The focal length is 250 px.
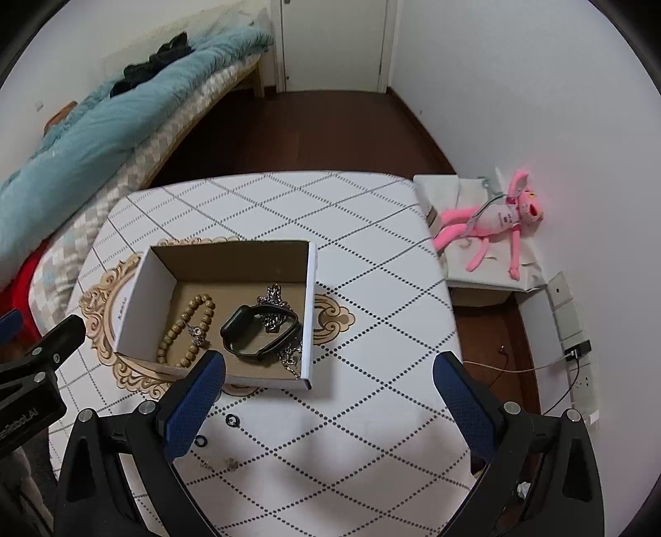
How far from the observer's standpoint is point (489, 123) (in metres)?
0.67

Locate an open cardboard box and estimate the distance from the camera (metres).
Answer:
(147,289), 0.215 metres

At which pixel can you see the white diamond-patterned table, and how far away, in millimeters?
(364, 256), 301 millimeters

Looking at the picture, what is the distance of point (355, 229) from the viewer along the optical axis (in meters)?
0.32

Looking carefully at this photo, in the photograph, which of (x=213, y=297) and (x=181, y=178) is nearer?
(x=213, y=297)

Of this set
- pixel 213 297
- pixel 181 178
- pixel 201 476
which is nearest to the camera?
pixel 201 476

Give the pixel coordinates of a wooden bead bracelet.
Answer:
(186,331)

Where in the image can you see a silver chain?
(275, 295)

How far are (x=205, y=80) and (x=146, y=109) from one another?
51.6 cm

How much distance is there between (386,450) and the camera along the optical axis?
0.19 metres

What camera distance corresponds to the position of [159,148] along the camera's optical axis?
51.1 cm

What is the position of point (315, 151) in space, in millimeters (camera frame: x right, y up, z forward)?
(-67, 653, 1174)

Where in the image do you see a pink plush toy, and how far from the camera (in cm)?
(492,219), 60.6 cm

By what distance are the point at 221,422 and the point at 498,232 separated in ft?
2.58

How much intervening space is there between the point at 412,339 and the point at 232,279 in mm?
205

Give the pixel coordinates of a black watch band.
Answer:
(260, 331)

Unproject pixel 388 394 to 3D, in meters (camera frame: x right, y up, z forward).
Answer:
(0.057, -0.108, 0.221)

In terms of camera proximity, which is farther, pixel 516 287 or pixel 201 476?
pixel 516 287

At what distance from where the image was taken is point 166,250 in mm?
224

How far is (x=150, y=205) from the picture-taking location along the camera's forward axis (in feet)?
1.15

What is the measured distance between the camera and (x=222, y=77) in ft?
2.69

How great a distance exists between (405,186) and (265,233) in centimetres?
22.8

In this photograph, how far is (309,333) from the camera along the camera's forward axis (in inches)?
7.05
